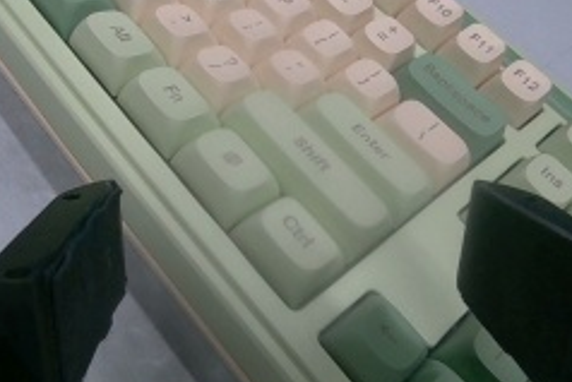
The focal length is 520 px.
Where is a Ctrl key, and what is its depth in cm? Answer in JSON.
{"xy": [287, 246], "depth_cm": 11.6}
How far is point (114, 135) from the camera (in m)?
0.128
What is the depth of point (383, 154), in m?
0.138
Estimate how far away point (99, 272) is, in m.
0.083
